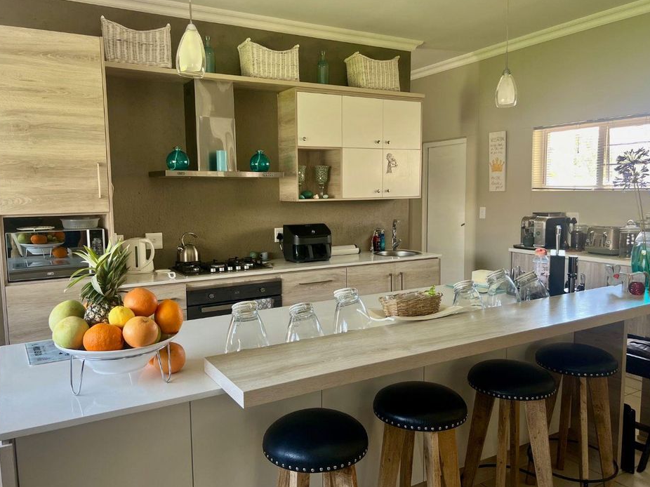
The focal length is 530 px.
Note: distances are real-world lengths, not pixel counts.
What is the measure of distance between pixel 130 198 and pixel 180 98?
85cm

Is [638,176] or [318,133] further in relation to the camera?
[318,133]

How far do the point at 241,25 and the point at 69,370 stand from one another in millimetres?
3287

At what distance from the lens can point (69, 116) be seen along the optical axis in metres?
3.18

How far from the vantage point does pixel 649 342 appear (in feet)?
9.38

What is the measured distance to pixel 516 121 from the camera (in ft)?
17.1

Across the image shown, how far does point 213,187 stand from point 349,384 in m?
2.55

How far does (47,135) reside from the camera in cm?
313

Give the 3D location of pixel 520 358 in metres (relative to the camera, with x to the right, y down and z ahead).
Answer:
(0.97, 0.58, 2.63)

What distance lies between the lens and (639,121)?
13.8 ft

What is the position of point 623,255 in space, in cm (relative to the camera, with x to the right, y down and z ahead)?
(225, 9, 399)

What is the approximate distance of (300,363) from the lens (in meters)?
1.56

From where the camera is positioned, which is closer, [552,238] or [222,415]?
[222,415]

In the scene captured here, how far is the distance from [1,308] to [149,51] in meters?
1.98

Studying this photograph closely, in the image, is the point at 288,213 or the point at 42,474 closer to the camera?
the point at 42,474

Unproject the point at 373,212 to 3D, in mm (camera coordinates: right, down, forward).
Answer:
(464, -290, 5027)

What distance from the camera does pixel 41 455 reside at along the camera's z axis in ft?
4.57

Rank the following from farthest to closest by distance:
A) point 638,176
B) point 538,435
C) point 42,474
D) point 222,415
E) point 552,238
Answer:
point 552,238
point 638,176
point 538,435
point 222,415
point 42,474

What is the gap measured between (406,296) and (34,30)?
2.66 metres

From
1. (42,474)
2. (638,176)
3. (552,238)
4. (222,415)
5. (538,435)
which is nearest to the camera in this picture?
(42,474)

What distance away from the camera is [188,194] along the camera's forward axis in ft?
13.4

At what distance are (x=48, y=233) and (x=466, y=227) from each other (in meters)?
4.18

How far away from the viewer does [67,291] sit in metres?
3.22
